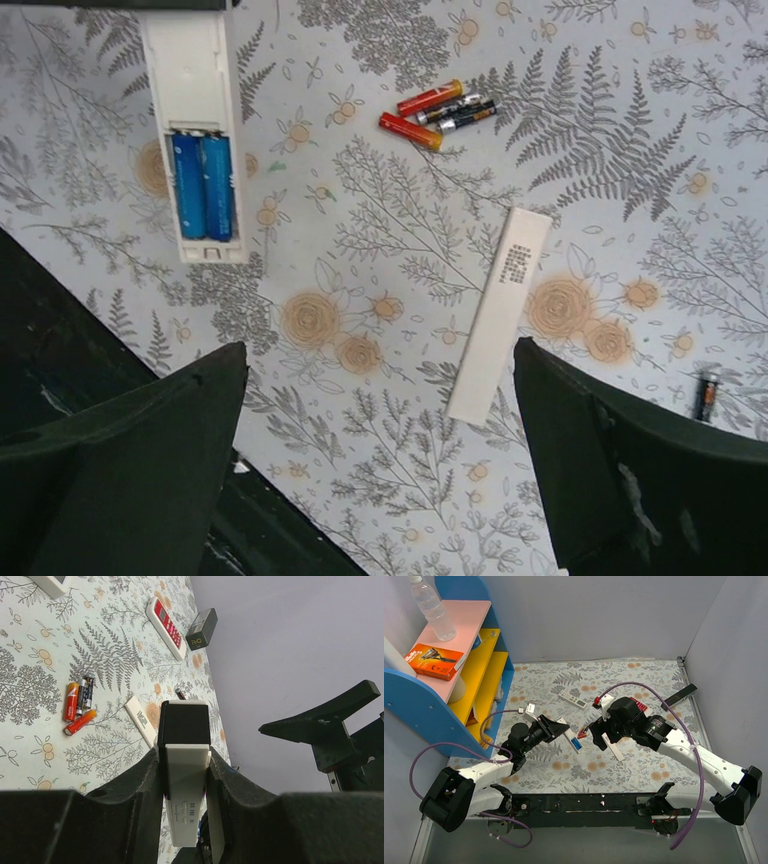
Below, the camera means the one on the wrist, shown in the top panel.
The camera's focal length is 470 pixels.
Where does the remote at (194, 108) sit, left or right, with respect to the gripper? Reply in plain English. -> That's left.
Moving forward 15 cm along where it's aimed, does the hand stay short of the cover at (498, 316)? -> No.
Lateral offset, tool tip to the cover at (498, 316)? Reply in plain English. -> I'd say 7.8 cm right.
How far past the fingertips, in the pointing direction, is the remote at (194, 108)? Reply in plain English. -> I'd say 8.4 cm.
